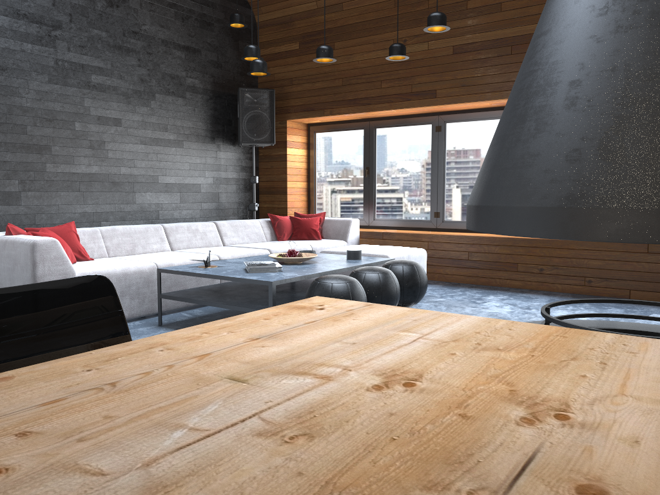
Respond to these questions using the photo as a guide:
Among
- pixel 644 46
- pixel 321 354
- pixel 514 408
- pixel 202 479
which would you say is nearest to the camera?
pixel 202 479

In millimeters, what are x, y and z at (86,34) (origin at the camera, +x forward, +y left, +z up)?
(5718, 2434, 2119)

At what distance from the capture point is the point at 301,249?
6043mm

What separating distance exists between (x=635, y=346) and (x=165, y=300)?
4105 millimetres

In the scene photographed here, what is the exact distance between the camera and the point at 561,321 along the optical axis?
1884 millimetres

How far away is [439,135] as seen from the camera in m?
6.83

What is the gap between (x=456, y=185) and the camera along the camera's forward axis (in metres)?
6.77

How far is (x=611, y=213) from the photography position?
146 centimetres

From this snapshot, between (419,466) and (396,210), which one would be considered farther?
(396,210)

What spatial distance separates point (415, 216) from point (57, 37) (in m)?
4.33

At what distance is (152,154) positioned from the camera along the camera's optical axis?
6.44 meters

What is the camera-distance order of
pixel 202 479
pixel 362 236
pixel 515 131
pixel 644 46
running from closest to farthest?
pixel 202 479
pixel 644 46
pixel 515 131
pixel 362 236

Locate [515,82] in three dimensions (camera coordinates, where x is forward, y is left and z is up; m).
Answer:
(1.94, -0.63, 0.56)

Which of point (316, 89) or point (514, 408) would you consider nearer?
point (514, 408)

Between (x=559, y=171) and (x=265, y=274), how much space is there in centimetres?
256

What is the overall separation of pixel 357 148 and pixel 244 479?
719 centimetres

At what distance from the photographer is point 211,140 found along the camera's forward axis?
7160mm

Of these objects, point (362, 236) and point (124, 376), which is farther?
point (362, 236)

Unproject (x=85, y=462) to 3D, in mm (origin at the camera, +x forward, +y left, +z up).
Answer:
(531, 227, -201)

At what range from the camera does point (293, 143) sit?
303 inches

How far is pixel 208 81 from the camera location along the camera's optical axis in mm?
7064

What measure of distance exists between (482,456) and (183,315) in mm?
4302

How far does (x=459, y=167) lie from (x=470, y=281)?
55.0 inches
